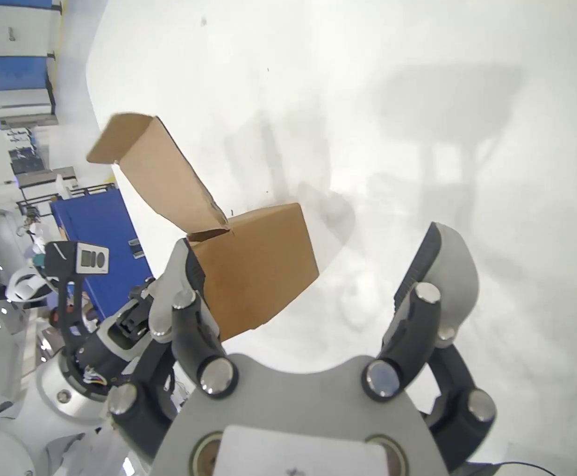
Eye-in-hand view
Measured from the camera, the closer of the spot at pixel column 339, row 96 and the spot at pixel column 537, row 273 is the spot at pixel column 537, row 273.
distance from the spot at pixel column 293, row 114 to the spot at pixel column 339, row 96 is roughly 4.3 cm
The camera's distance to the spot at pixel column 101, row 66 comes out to 44.0 cm.
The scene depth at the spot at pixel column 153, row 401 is 6.9 cm.
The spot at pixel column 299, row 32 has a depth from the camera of 15.7 cm.
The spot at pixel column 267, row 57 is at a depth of 18.2 cm.
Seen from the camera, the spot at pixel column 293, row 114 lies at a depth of 18.5 cm.
